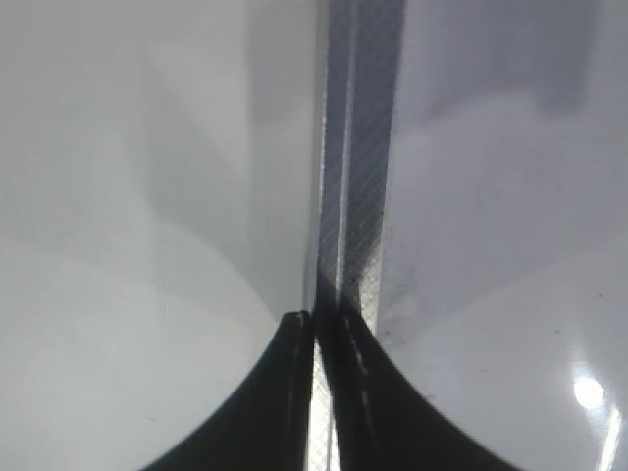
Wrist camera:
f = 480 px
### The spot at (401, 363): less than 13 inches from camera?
yes

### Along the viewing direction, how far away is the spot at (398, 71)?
The spot at (398, 71) sits 4.5 inches from the camera.

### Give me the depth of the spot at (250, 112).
The camera sees the spot at (250, 112) at a depth of 4.6 inches.

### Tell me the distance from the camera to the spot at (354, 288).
The camera depth at the spot at (354, 288) is 5.0 inches.

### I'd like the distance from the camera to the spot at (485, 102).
In this image, the depth of the spot at (485, 102) is roughly 4.6 inches.

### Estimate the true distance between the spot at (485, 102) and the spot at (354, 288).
The distance separating the spot at (485, 102) and the spot at (354, 288) is roughly 2.2 inches.

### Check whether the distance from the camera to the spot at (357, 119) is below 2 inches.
no

